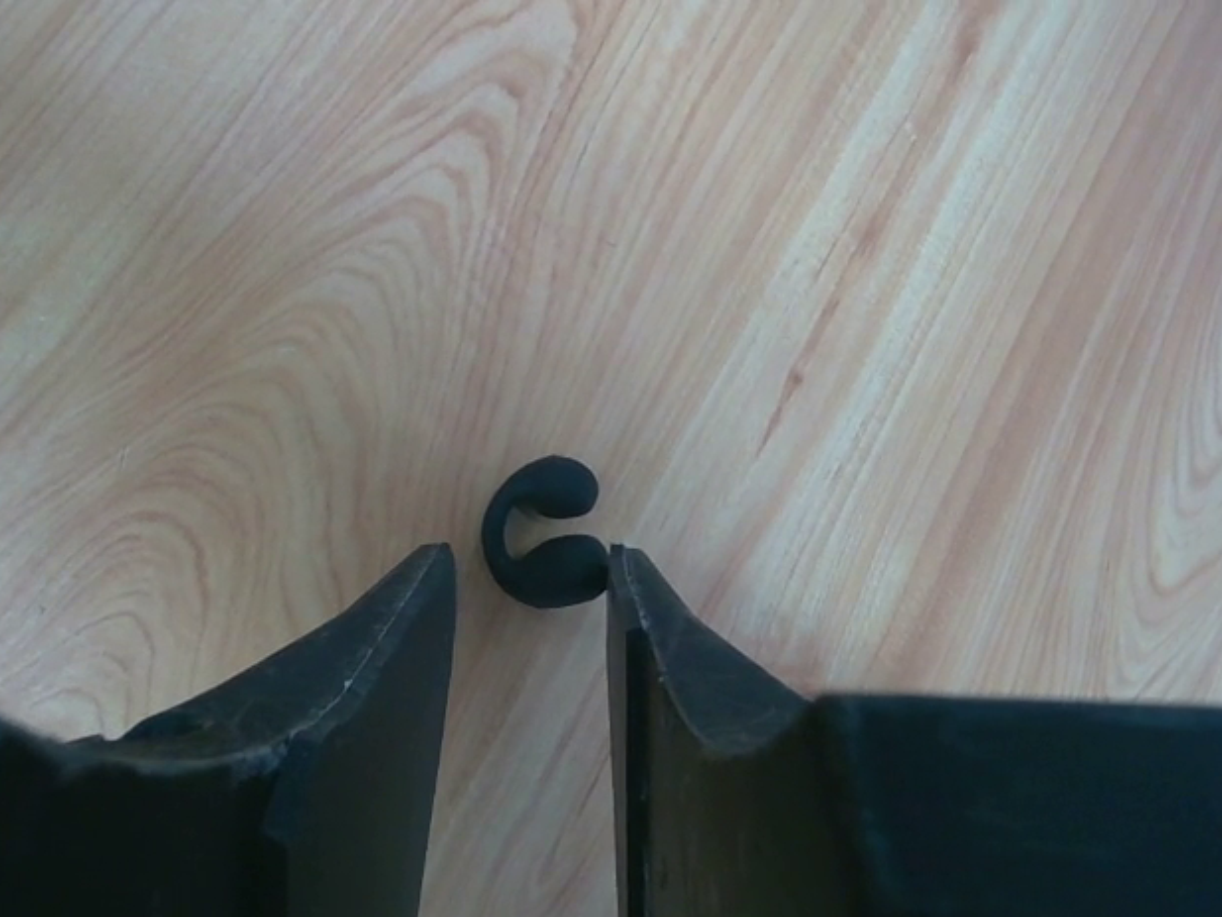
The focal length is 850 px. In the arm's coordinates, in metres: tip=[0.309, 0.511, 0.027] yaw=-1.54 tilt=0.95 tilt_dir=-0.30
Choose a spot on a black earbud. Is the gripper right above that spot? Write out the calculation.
Black earbud: pixel (557, 575)
Going straight down, the gripper lands at: (503, 568)
Offset right in the picture ~ 0.010 m
Offset up in the picture ~ -0.001 m
Picture right, in the arm's axes = (cos(yaw), sin(yaw)) = (cos(-1.54), sin(-1.54)) = (0.031, -1.000)
Picture up, in the arm's axes = (-sin(yaw), cos(yaw)) = (1.000, 0.031)
Move = offset right * picture right + offset up * picture up = 0.010 * (0.031, -1.000) + (-0.001) * (1.000, 0.031) = (-0.001, -0.010) m
New position = tip + move = (0.309, 0.511) + (-0.001, -0.010) = (0.308, 0.501) m
Distance to move = sqrt((-0.001)**2 + (-0.010)**2) = 0.010 m
Lined up (within 0.02 m)? 0.010 < 0.02, so yes
